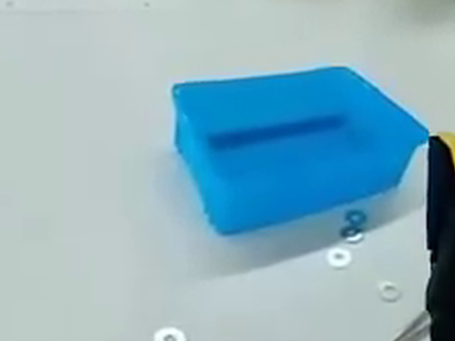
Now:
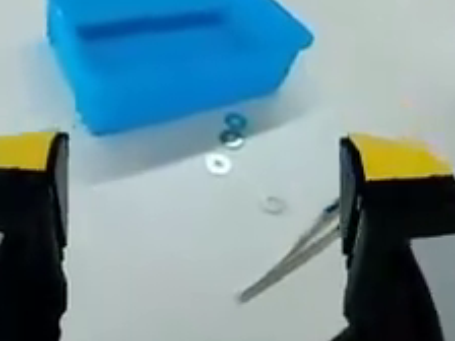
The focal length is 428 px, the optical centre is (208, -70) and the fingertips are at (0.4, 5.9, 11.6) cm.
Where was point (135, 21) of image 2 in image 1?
[260, 129]
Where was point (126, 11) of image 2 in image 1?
[252, 120]
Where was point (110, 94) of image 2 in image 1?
[238, 197]
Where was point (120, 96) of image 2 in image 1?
[247, 198]
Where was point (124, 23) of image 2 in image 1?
[251, 131]
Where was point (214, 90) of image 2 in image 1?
[334, 188]
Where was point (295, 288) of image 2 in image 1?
out of view
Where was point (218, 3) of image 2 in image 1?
[338, 107]
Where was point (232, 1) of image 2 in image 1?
[351, 104]
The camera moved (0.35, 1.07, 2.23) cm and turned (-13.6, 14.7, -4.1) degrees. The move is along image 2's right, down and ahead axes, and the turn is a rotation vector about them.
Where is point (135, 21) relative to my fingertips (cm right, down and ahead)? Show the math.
Same point in image 1: (260, 129)
Lens distortion: too large to triangulate
Estimated depth ≈ 34.3 cm
Right of the camera ≈ -6.1 cm
Down from the camera ≈ 7.5 cm
From the fingertips = (right, down, depth) - fingertips = (-6.1, 7.5, 34.3) - (0.4, 5.9, 11.6) = (-6.5, 1.6, 22.7) cm
Would closing now pinch that exact spot? no
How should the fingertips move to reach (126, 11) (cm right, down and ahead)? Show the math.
Same point in image 1: (252, 120)
Lens distortion: too large to triangulate
Estimated depth ≈ 33.8 cm
Right of the camera ≈ -6.6 cm
Down from the camera ≈ 6.5 cm
From the fingertips = (right, down, depth) - fingertips = (-6.6, 6.5, 33.8) - (0.4, 5.9, 11.6) = (-7.0, 0.6, 22.2) cm
Would closing now pinch that exact spot? no
